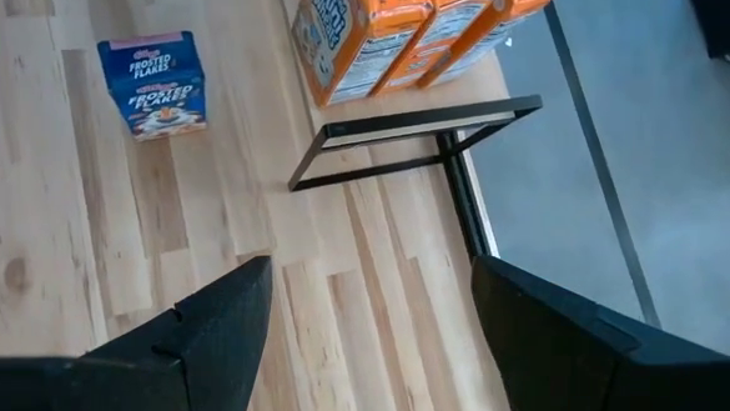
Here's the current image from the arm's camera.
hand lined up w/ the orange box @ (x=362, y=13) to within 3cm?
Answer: no
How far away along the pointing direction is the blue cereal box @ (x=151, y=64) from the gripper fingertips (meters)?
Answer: 0.240
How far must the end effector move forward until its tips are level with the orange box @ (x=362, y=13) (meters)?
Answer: 0.151
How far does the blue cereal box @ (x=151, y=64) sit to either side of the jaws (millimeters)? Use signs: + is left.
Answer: 159
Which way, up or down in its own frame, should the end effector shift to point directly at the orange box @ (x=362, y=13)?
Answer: up
